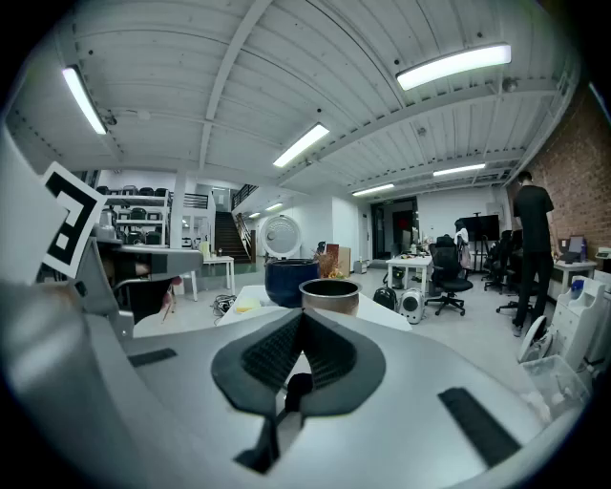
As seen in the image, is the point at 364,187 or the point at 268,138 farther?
the point at 364,187

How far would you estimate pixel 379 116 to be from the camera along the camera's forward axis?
158.2 centimetres

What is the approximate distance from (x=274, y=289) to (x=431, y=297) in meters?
2.831

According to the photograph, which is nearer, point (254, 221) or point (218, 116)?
point (218, 116)

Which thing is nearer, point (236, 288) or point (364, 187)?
point (236, 288)

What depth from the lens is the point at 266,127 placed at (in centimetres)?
190.9

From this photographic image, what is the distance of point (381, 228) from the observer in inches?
201.83

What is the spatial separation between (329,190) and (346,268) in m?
2.288

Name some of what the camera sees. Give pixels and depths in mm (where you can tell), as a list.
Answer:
- inner pot [328,293]
- cooker [289,281]: 603 mm

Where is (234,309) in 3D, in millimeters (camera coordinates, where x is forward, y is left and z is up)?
(572, 317, -321)

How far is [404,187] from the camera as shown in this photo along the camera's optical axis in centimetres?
363.9

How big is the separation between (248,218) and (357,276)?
5.007 m

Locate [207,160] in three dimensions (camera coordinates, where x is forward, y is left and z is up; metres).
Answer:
(2.599, 2.146, 1.720)

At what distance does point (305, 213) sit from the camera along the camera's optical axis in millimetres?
4745

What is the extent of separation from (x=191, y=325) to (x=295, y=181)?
4014 mm

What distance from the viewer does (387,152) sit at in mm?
2462

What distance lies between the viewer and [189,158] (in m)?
2.349

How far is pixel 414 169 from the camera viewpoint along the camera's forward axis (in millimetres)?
2823
